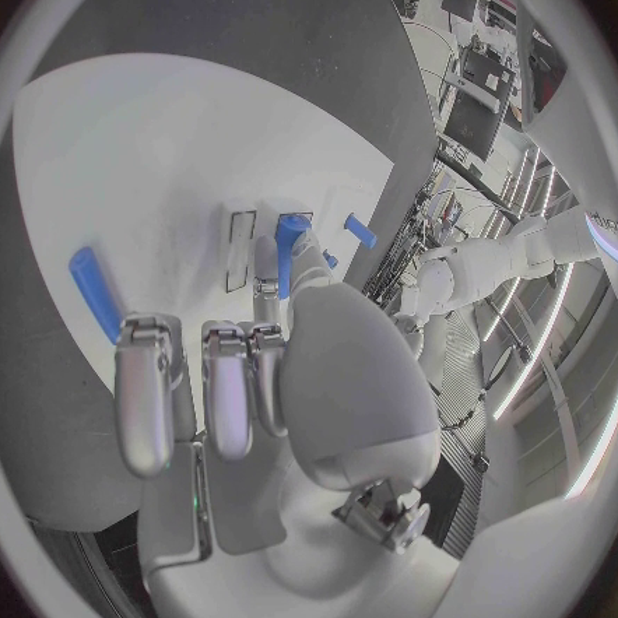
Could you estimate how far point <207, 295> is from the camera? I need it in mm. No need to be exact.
137 millimetres
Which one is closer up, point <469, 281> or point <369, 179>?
point <369, 179>
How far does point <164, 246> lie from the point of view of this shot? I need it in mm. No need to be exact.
89 millimetres
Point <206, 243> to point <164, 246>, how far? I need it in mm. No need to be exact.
29 millimetres
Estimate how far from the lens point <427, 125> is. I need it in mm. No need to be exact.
284 millimetres
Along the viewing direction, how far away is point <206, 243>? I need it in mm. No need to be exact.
112 millimetres
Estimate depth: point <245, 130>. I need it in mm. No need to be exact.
87 millimetres
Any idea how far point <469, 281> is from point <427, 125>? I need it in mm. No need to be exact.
280 millimetres
